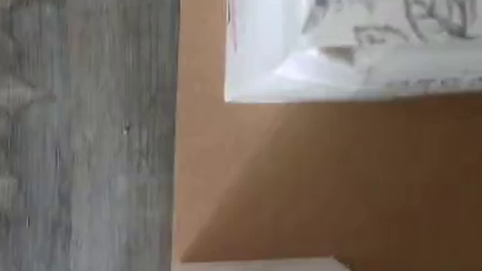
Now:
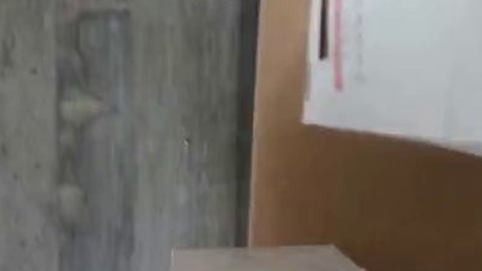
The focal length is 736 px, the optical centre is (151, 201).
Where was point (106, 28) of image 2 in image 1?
[40, 14]
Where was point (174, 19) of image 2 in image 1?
[110, 4]
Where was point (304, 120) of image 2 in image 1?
[226, 97]
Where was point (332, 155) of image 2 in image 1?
[256, 131]
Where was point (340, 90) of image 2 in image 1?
[237, 45]
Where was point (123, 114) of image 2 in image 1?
[58, 101]
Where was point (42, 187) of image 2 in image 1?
out of view
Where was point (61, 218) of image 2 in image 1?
out of view
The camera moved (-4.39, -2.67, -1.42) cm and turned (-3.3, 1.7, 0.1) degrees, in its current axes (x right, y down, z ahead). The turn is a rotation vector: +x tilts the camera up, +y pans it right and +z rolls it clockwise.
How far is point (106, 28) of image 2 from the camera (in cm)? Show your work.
Match in image 1: (40, 14)
Lens distortion: small
Without the rotation = (40, 14) rotated by (3.3, -1.7, -0.1) degrees = (15, -33)
Disparity in x = 15 − 106 = -91 px
Pixels from centre = 15 − 151 = -136 px
Depth = (focal length × move right − pixels from centre × move ahead) ÷ disparity = (736 × (-4.39) − (-136) × (-1.42)) ÷ (-91) = (-3231.04 − 193.12) ÷ (-91) = -3424.16 ÷ (-91) = 37.6 cm
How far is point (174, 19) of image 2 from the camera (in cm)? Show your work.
Match in image 1: (110, 4)
Lens distortion: small
Without the rotation = (110, 4) rotated by (3.3, -1.7, -0.1) degrees = (87, -43)
Disparity in x = 87 − 174 = -87 px
Pixels from centre = 87 − 151 = -64 px
Depth = (focal length × move right − pixels from centre × move ahead) ÷ disparity = (736 × (-4.39) − (-64) × (-1.42)) ÷ (-87) = (-3231.04 − 90.88) ÷ (-87) = -3321.92 ÷ (-87) = 38.2 cm
